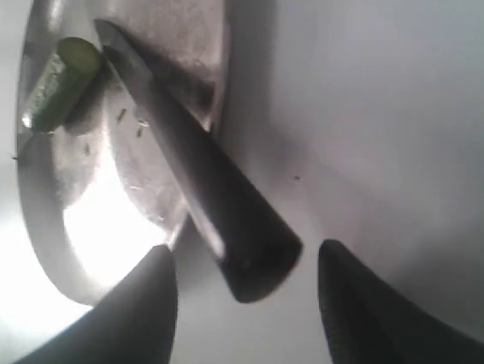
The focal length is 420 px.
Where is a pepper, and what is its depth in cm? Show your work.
Location: (58, 80)
Edge pixels: (41, 76), (79, 96)
Apparent size = √((79 - 41)² + (96 - 76)²) = 43 px
Real size ≈ 2.6 cm
Depth = focal length · real size / apparent size = 420 · 2.6 / 43 = 25.4 cm
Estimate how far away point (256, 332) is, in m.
0.177
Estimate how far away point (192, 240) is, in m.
0.207
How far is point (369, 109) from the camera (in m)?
0.148
